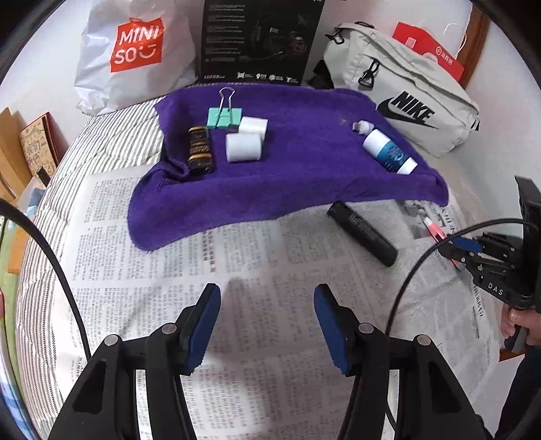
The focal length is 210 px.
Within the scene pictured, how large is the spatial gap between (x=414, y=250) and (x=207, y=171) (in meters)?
0.230

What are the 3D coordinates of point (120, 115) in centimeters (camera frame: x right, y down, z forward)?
(-25.1, -20.4, 24.3)

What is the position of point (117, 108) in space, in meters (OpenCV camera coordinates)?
(-0.267, -0.226, 0.245)

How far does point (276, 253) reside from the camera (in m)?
0.162

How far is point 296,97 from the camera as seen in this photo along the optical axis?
0.273 metres

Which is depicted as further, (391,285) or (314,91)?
(314,91)

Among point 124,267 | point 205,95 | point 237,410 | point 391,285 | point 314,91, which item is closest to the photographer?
point 237,410

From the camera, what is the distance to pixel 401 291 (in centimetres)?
15.7

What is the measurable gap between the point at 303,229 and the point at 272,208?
3.4 cm

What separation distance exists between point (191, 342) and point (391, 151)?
0.282m

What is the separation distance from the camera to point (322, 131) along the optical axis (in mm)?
259

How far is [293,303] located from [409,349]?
0.296ft

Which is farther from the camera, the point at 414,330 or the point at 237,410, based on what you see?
the point at 414,330

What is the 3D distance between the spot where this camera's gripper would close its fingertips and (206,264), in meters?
0.051

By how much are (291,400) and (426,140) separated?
49.1 cm

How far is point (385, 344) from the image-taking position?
2.45 inches

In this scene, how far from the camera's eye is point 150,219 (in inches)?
5.31

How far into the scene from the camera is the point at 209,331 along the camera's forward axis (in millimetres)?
90

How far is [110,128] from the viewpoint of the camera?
0.223 m

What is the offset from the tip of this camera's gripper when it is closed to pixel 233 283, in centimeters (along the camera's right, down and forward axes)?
(-2.4, 0.0, 1.4)

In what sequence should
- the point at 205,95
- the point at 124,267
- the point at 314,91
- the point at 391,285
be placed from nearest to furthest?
the point at 124,267 → the point at 391,285 → the point at 205,95 → the point at 314,91

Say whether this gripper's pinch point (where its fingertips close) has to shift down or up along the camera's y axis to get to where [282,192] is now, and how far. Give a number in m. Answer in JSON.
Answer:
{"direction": "up", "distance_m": 0.068}

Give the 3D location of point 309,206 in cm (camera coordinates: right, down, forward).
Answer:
(3.9, -2.6, 18.8)

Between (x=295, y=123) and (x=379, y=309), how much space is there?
0.817ft

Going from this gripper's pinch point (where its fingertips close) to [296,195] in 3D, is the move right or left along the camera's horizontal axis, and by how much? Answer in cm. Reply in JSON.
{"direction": "right", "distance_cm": 2.4}

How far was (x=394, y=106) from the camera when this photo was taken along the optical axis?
0.287 metres

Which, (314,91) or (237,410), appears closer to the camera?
(237,410)
